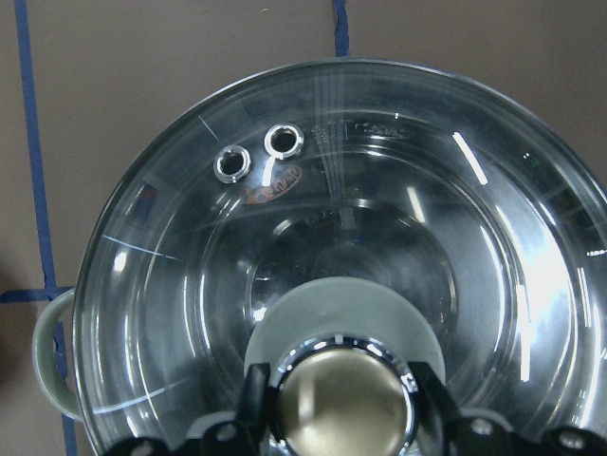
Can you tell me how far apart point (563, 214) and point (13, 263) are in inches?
14.99

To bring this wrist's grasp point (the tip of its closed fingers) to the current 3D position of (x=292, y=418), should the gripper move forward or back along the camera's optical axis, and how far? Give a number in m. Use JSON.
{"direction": "back", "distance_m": 0.027}

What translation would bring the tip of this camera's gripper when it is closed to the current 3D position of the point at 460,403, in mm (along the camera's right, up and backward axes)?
(65, -29, -57)

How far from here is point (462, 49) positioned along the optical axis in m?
0.307

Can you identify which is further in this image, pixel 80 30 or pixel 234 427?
pixel 80 30

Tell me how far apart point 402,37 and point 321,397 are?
0.871 ft

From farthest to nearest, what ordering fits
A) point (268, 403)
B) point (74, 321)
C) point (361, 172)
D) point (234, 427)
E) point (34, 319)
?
1. point (34, 319)
2. point (361, 172)
3. point (74, 321)
4. point (268, 403)
5. point (234, 427)

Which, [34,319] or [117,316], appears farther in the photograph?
[34,319]

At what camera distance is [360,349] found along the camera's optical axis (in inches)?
5.24

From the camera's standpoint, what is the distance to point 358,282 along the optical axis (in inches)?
6.33

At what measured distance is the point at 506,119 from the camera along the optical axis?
0.578ft

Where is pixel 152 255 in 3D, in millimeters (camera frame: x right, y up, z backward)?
(-72, -13, -207)

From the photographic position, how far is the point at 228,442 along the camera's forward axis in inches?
4.20

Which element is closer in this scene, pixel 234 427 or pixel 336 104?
pixel 234 427

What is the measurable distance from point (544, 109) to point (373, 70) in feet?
0.607

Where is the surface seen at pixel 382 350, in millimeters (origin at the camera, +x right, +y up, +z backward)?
(24, -37, -134)

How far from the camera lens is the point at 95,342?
0.635 ft

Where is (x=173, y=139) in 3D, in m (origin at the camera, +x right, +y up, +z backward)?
(-0.057, 0.038, -0.190)

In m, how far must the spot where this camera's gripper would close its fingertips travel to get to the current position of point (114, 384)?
0.105

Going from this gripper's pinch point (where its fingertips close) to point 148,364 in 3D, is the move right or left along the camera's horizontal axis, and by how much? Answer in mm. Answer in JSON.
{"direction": "left", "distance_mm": 86}

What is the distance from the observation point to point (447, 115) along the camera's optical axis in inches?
7.30

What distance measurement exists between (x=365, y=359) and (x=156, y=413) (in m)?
0.124

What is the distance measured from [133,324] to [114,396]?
0.032m

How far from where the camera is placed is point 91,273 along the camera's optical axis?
7.51 inches

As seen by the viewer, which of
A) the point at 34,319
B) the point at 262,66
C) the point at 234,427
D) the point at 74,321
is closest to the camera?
the point at 234,427

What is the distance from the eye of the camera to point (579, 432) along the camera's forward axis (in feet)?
0.335

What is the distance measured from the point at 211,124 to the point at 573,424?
0.201 meters
